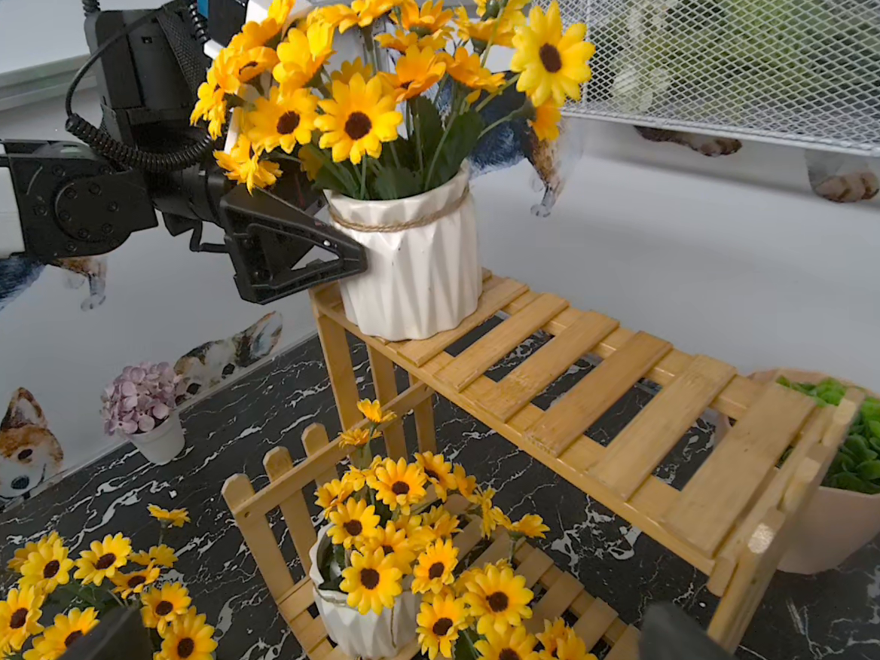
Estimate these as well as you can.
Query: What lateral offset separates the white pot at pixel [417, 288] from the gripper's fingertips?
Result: 1.1 centimetres to the right
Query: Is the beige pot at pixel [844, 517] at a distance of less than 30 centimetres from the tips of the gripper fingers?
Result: No
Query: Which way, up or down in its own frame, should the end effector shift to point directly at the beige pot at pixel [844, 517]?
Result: Down
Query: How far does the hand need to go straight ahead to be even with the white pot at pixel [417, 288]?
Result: 20.9 centimetres
